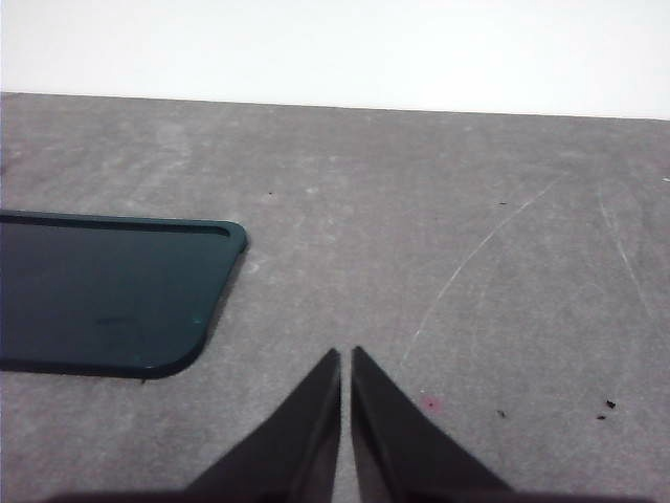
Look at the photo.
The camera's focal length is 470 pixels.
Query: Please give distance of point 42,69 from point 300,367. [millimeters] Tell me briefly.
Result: A string stretched from point 42,69 to point 300,367 would measure 653 millimeters.
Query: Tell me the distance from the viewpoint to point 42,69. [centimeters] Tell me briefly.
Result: From the viewpoint of this photo, point 42,69 is 67.2 centimeters away.
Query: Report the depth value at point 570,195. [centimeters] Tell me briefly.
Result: Point 570,195 appears at a camera distance of 46.9 centimeters.
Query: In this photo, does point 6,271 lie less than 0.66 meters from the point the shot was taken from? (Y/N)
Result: Y
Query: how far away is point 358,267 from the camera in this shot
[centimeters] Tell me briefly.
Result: From the lens, point 358,267 is about 35.7 centimeters away.
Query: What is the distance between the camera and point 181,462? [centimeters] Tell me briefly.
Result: Measured from the camera, point 181,462 is 22.2 centimeters away.
